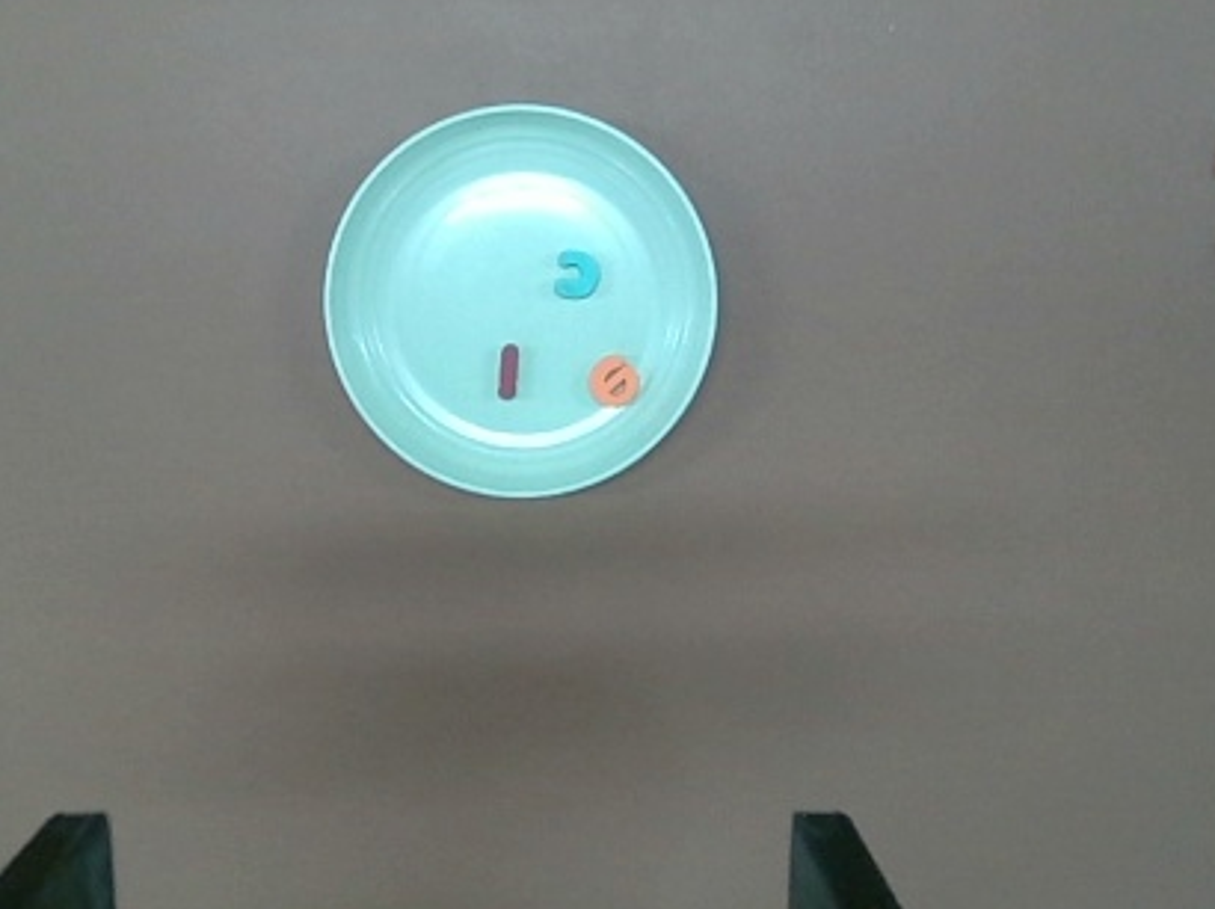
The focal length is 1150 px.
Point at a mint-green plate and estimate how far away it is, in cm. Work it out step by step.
Pixel: (431, 362)
Edge pixels: (324, 302), (718, 302)
Span in pixels = 718 - 324 = 394 px
Physical span ≈ 19.8 cm
Depth = focal length × physical span / span in pixels = 1150 × 19.8 / 394 = 57.8 cm
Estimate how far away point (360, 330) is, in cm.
58.8
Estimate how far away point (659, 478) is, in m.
0.612
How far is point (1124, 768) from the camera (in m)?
0.625
